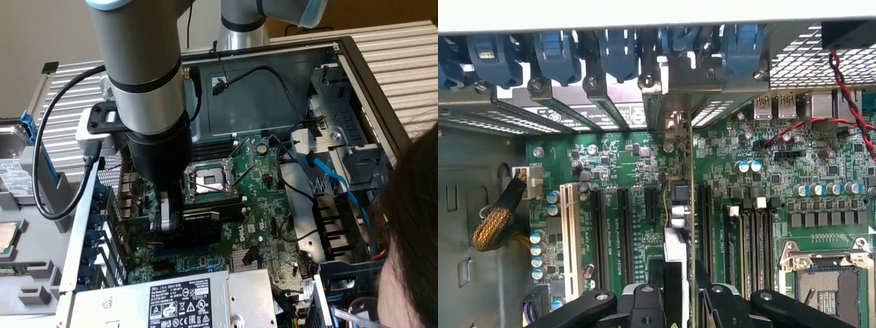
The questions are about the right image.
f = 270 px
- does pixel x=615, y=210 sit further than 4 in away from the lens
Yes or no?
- Yes
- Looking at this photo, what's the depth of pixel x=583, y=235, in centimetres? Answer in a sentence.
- Seen from the camera, pixel x=583, y=235 lies at a depth of 20.8 cm.
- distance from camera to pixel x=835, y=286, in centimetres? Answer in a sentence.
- In camera coordinates, pixel x=835, y=286 has a depth of 21.0 cm.
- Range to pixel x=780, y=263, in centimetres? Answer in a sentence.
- Pixel x=780, y=263 is at a depth of 20.9 cm.
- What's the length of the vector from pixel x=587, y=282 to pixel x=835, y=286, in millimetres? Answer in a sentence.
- distance from pixel x=587, y=282 to pixel x=835, y=286 is roughly 194 mm
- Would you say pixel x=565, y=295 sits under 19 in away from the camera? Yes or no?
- Yes
